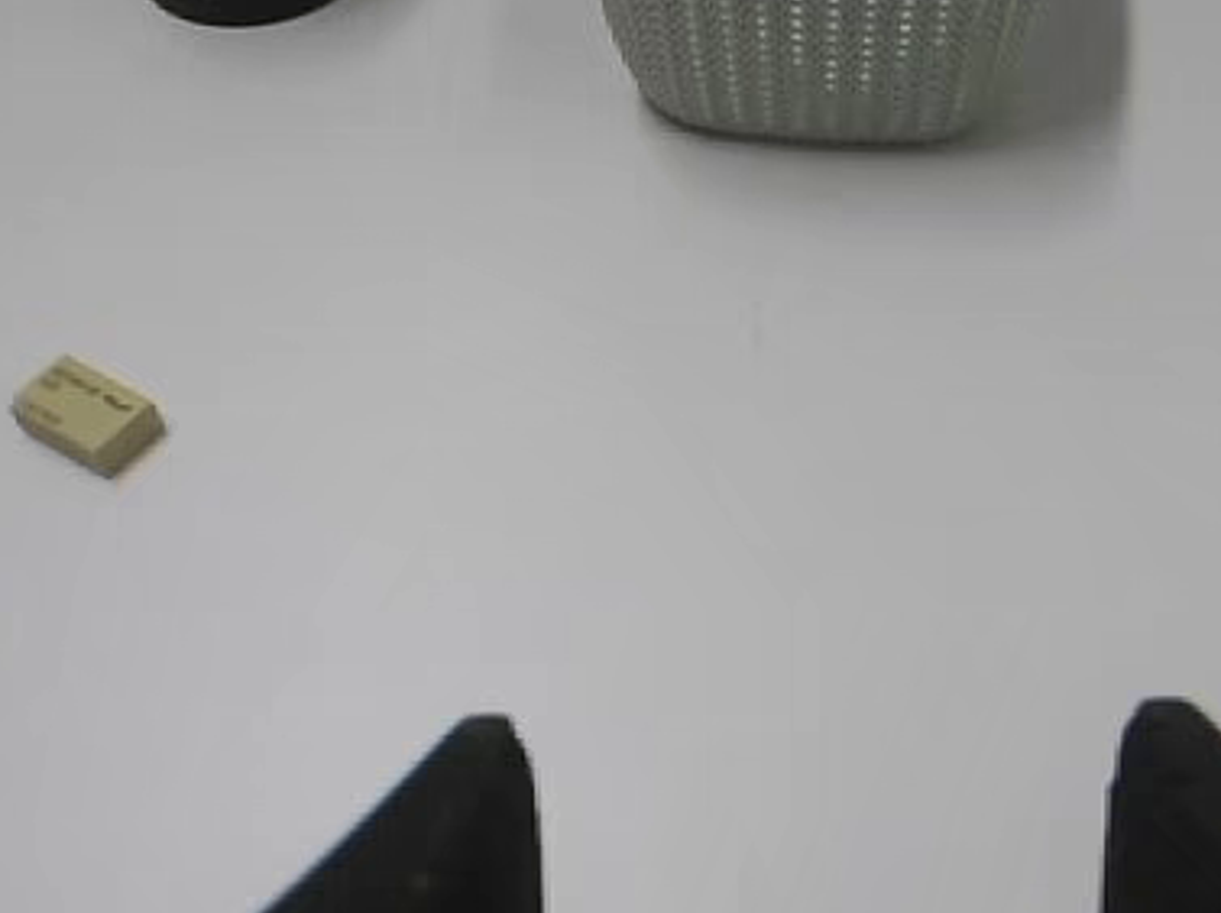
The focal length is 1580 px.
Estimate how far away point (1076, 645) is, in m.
0.382
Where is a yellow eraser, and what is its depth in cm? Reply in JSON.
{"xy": [89, 416], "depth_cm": 40.5}
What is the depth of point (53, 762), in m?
0.357
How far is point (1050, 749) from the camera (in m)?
0.364
